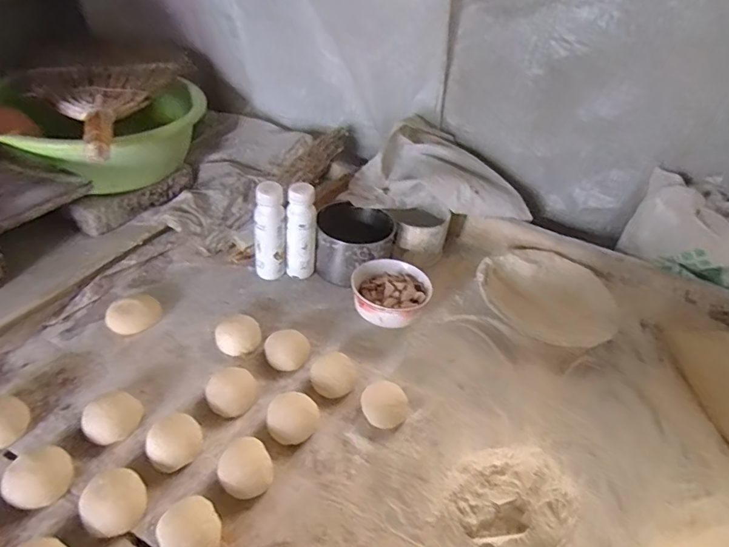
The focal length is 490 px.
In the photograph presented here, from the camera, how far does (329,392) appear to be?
66.0cm

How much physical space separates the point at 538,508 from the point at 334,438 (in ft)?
0.812

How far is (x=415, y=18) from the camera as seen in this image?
85.8cm

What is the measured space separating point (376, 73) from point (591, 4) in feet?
1.284

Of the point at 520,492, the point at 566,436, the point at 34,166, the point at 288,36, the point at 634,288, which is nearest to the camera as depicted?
the point at 520,492

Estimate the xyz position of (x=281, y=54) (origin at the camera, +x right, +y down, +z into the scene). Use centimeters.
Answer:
(-17.3, -45.4, 100.9)

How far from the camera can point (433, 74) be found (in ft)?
3.041

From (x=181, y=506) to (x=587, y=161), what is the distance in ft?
2.835

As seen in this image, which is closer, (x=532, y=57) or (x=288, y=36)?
(x=532, y=57)

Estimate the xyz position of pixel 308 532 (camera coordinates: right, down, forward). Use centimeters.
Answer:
(-6.0, 27.8, 52.3)

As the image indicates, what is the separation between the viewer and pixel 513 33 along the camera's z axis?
0.862m

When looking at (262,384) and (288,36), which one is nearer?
(262,384)

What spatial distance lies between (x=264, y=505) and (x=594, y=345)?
53.9 cm

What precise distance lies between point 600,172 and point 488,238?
23.8 centimetres

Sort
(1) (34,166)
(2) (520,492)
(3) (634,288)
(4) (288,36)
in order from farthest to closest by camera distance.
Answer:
(4) (288,36)
(3) (634,288)
(1) (34,166)
(2) (520,492)

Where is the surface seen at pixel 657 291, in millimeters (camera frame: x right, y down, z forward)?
(511, 31, 848)

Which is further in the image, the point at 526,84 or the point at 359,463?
the point at 526,84

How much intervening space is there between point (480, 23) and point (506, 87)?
12.1cm

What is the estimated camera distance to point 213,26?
1040mm

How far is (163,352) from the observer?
686 mm

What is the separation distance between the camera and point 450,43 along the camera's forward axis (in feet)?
2.987

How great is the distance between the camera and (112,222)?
2.891 ft

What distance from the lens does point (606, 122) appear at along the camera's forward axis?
86.9 cm
